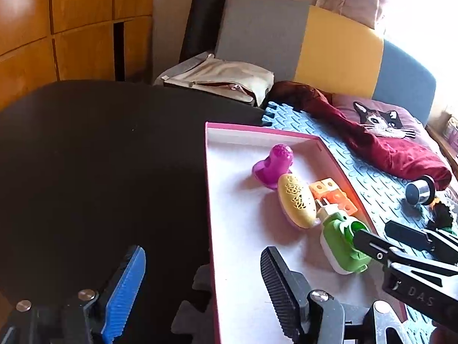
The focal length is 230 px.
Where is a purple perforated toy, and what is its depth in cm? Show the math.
Pixel: (273, 165)
Edges: (260, 182), (291, 148)
Size in the image = √((291 − 260)² + (182 − 148)²) = 46 px
Actual size ≈ 5.6 cm
Depth = focal length × actual size / size in the image = 230 × 5.6 / 46 = 28.0 cm
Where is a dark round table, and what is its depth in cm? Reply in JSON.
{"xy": [74, 171], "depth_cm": 29.2}
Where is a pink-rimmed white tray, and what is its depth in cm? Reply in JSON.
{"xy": [241, 320], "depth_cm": 16.0}
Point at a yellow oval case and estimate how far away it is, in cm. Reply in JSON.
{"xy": [297, 201], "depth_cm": 22.0}
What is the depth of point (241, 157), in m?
0.309
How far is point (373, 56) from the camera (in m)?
0.658
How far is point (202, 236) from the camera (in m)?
0.230
